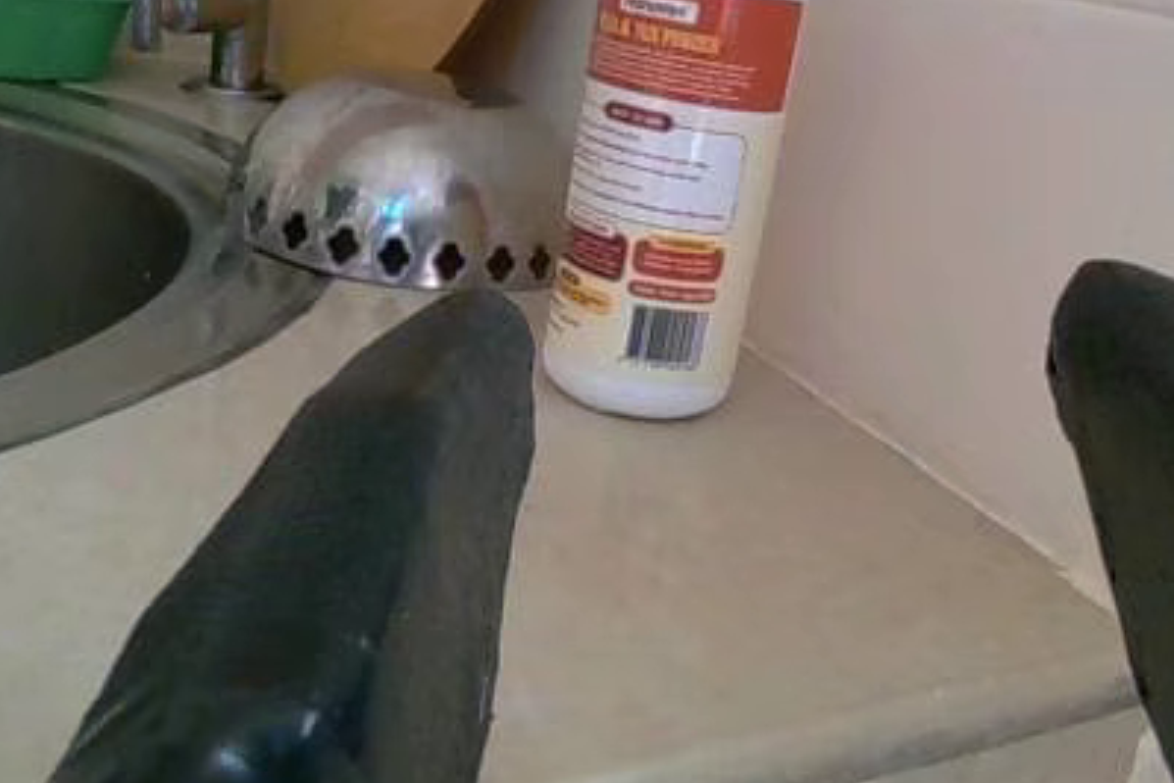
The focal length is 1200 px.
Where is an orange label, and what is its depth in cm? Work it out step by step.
Location: (666, 136)
Edges: (576, 163), (767, 196)
Span in the image = √((767 − 576)² + (196 − 163)²) = 194 px
Real span ≈ 4.7 cm
Distance from the camera = focal length × real span / span in the image = 1200 × 4.7 / 194 = 29.1 cm
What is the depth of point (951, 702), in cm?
20.6
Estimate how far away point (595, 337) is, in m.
0.293
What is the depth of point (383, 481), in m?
0.068
